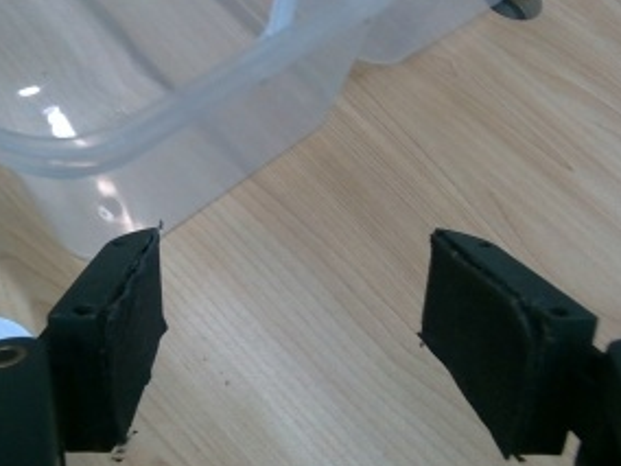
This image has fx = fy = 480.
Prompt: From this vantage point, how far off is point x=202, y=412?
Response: 20.0 cm from the camera.

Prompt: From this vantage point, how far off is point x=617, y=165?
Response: 31.9 cm from the camera.

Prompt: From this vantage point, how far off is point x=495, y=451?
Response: 22.5 cm from the camera.

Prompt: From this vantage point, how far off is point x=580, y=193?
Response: 30.2 cm from the camera.

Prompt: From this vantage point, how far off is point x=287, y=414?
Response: 20.8 cm from the camera.

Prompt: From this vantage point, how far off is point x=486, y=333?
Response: 8.5 cm from the camera.

